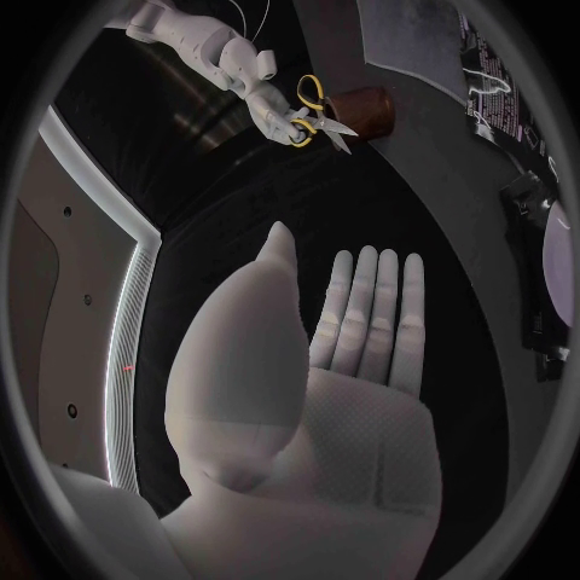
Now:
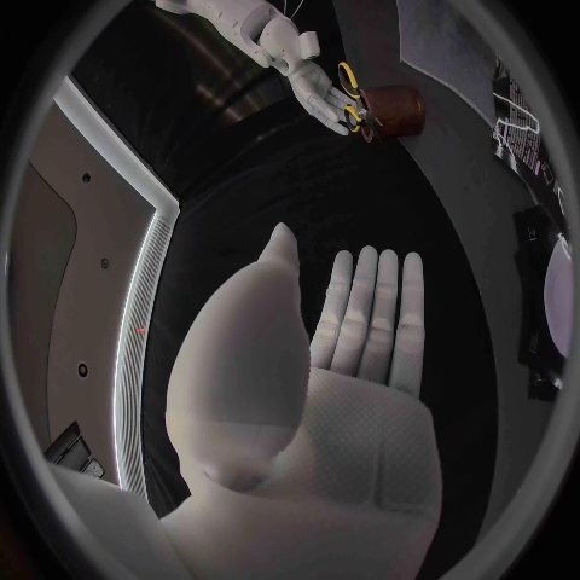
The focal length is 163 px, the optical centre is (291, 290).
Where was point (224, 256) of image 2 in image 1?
[207, 285]
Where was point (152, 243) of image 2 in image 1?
[135, 277]
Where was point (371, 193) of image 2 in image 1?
[350, 203]
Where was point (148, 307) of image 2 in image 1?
[133, 343]
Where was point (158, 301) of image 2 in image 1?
[144, 336]
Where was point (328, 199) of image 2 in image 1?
[307, 215]
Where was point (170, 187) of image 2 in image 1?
[151, 218]
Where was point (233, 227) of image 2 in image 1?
[215, 254]
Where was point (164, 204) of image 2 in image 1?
[146, 236]
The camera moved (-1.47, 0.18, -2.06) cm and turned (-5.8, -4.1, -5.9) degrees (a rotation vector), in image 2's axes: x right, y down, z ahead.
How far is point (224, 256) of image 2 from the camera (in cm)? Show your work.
Same point in image 1: (207, 285)
Lens distortion: too large to triangulate
Estimated depth ≈ 91.2 cm
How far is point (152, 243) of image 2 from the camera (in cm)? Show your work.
Same point in image 1: (135, 277)
Lens distortion: too large to triangulate
Estimated depth ≈ 111.8 cm
